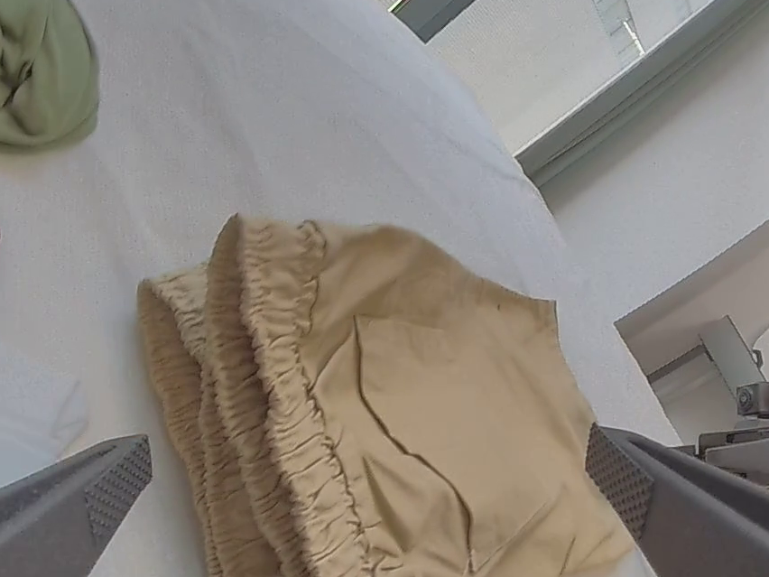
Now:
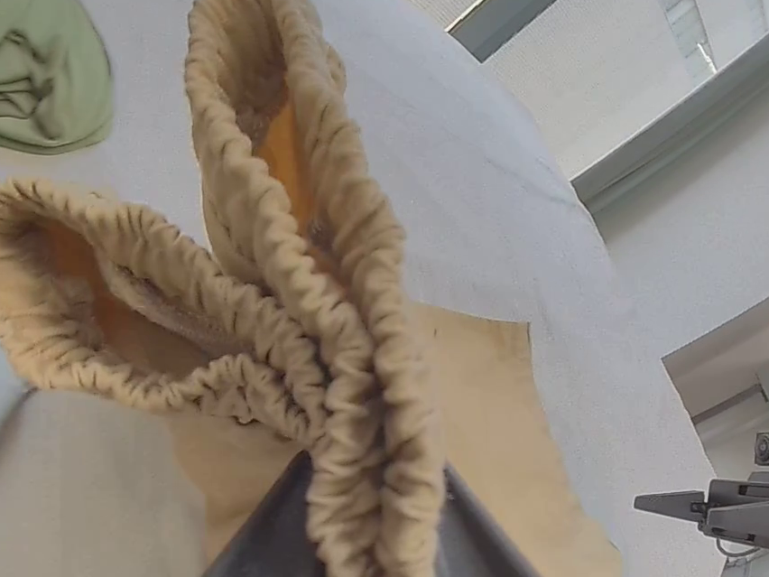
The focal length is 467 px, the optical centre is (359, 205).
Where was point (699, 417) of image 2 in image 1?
[652, 377]
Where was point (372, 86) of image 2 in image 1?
[339, 68]
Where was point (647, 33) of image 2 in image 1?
[582, 12]
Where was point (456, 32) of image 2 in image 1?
[399, 14]
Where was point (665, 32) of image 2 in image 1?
[591, 12]
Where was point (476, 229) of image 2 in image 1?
[453, 211]
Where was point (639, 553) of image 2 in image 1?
hidden
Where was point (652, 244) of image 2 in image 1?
[591, 215]
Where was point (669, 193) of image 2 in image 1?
[606, 166]
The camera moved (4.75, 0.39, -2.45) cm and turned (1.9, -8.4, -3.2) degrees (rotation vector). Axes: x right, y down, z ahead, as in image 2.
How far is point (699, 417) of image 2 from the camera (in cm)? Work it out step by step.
Same point in image 1: (652, 377)
Lens distortion: too large to triangulate
Estimated depth ≈ 188.2 cm
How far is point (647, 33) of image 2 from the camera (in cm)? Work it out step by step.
Same point in image 1: (582, 12)
Lens distortion: too large to triangulate
Estimated depth ≈ 155.9 cm
